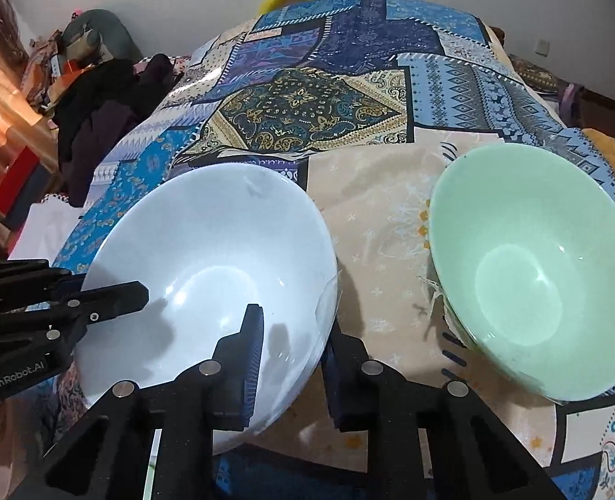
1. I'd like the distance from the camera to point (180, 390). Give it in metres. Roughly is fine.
0.07 m
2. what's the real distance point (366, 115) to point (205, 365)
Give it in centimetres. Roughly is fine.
26 cm
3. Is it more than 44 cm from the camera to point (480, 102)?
nope
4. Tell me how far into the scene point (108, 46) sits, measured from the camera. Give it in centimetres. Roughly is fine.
91 cm
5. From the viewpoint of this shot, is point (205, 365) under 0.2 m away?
yep
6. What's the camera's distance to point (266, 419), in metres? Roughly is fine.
0.09 m
